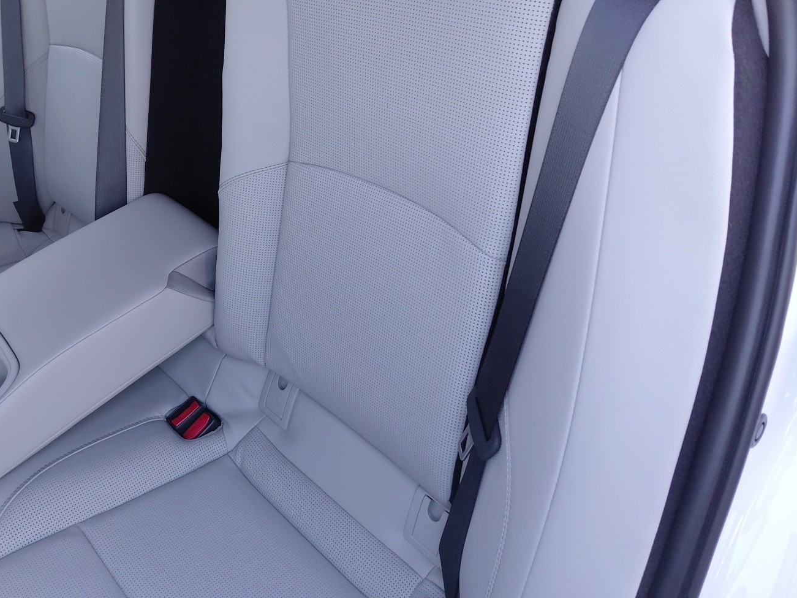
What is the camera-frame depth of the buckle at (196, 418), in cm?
97.0
